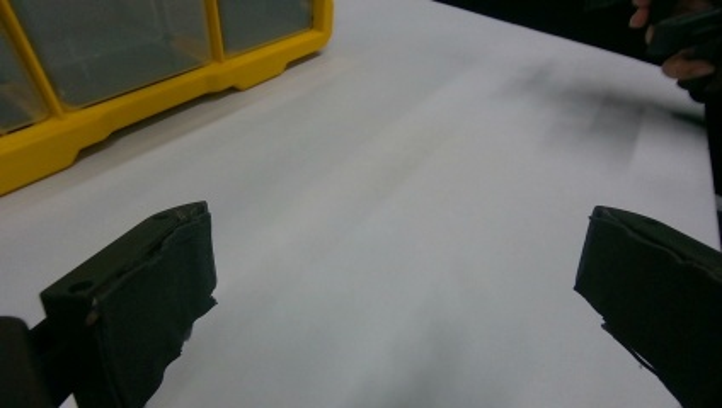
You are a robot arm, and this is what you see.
> For point (605, 289) and the organizer at pixel (154, 77), which is farther from the camera?
the organizer at pixel (154, 77)
> In this photo, does point (12, 238) lie less than 30 cm from the point the shot was taken from?
yes
> Guess how far point (152, 211) is from the lens. Use centimeters.
20.8 cm
